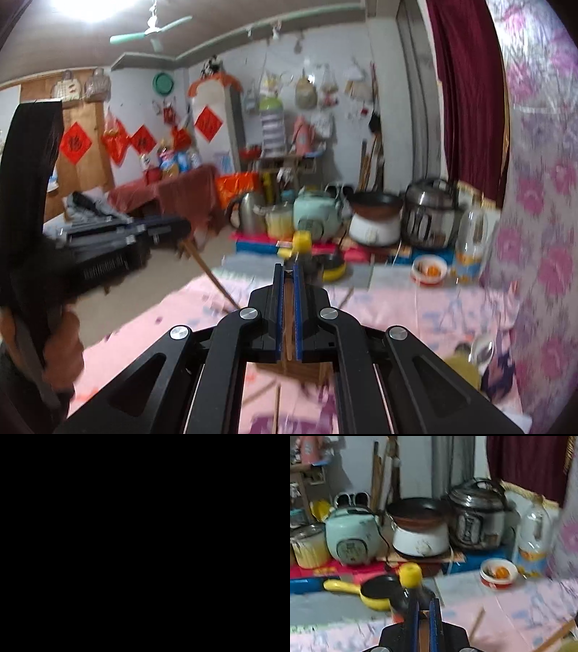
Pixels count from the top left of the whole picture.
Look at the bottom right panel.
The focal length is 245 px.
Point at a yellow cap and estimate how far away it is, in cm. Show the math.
Location: (410, 580)
Opposite edges: (409, 562), (411, 588)
Apparent size = sqrt((411 - 409)**2 + (588 - 562)**2) = 26 px
Real size ~ 4.0 cm
Distance = focal length * real size / apparent size = 245 * 4.0 / 26 = 37.7 cm
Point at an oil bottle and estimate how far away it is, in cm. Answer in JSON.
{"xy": [534, 537], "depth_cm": 76.9}
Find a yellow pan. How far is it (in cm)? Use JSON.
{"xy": [379, 590], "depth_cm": 72.4}
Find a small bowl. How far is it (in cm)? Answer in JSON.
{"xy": [499, 573], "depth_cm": 75.6}
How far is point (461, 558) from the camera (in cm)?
97.1
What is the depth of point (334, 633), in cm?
57.0
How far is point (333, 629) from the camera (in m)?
0.586
